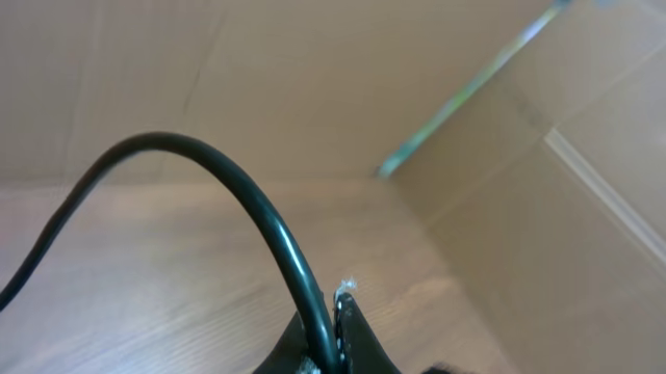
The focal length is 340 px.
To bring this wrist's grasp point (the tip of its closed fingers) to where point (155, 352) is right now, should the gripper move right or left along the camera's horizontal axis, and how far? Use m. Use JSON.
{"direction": "left", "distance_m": 0.248}

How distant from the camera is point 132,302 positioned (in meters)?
0.489

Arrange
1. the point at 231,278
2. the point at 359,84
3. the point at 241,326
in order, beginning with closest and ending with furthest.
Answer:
1. the point at 241,326
2. the point at 231,278
3. the point at 359,84

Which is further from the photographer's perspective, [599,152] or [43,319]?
[599,152]

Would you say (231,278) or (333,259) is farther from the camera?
(333,259)

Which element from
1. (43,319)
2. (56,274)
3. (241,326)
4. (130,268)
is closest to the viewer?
(43,319)

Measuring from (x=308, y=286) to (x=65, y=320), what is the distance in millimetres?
521

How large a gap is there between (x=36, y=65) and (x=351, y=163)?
72.6 cm

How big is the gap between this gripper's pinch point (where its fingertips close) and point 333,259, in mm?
692

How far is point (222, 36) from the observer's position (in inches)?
18.66

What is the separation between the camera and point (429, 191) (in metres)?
1.068

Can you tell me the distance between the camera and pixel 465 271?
0.996 m

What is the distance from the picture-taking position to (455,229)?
39.88 inches

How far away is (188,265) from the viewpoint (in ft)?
1.882

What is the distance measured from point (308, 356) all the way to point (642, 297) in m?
0.964

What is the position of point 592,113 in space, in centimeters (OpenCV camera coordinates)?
(59.7, -17.1, 77.2)

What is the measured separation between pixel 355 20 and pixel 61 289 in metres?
0.592

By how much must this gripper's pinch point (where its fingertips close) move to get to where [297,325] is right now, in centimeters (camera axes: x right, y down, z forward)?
(-0.7, -0.5, -2.5)

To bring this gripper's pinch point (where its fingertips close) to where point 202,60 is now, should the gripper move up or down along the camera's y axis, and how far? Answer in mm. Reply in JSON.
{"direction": "up", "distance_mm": 219}

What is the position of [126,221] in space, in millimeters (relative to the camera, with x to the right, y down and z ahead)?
(-345, 57, 558)

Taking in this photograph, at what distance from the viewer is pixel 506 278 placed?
918 mm

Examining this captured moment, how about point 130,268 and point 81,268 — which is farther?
point 130,268

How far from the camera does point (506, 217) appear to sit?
91.1cm

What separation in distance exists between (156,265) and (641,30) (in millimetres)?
1061

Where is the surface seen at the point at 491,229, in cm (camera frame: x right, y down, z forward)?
(43.9, 11.5, 93.8)

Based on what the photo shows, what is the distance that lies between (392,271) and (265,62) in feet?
1.927

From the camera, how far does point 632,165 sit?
727 mm
